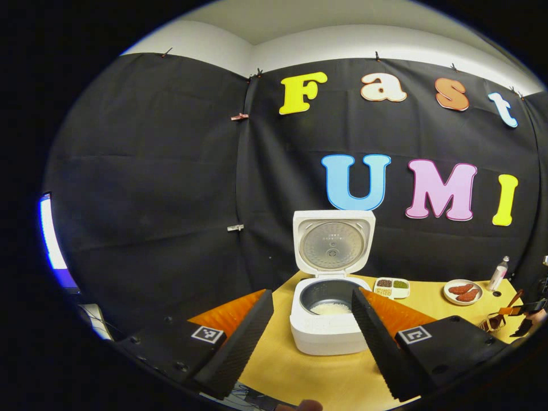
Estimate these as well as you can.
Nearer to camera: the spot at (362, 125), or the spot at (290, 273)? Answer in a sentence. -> Measured from the camera, the closer of the spot at (362, 125) and the spot at (290, 273) is the spot at (362, 125).
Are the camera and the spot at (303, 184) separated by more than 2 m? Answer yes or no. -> No.
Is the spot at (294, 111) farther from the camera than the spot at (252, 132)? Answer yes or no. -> No.
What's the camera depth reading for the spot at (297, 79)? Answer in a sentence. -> Seen from the camera, the spot at (297, 79) lies at a depth of 0.824 m.
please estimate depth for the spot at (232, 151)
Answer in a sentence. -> The camera sees the spot at (232, 151) at a depth of 1.007 m.
